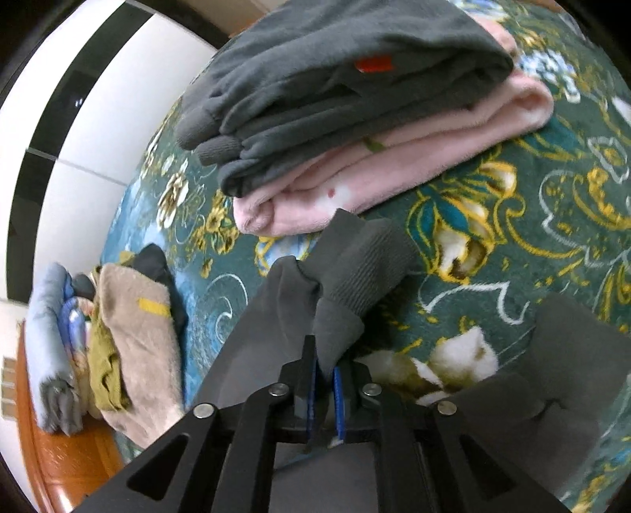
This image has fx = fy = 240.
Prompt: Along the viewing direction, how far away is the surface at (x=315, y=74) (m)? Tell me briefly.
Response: From the viewpoint of this photo, the surface at (x=315, y=74) is 0.091 meters away.

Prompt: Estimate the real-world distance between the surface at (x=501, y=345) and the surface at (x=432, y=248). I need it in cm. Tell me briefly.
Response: Taking depth into account, the surface at (x=501, y=345) and the surface at (x=432, y=248) are 8.2 centimeters apart.

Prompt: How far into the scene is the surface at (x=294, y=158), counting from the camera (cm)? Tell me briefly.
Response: Measured from the camera, the surface at (x=294, y=158) is 15.4 centimeters away.

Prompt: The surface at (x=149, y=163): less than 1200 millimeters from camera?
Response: Yes

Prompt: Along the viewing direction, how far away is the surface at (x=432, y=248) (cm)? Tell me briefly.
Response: Looking through the camera, the surface at (x=432, y=248) is about 15.3 centimeters away.

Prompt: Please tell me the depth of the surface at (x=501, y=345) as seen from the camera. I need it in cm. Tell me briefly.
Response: The camera sees the surface at (x=501, y=345) at a depth of 11.8 centimeters.

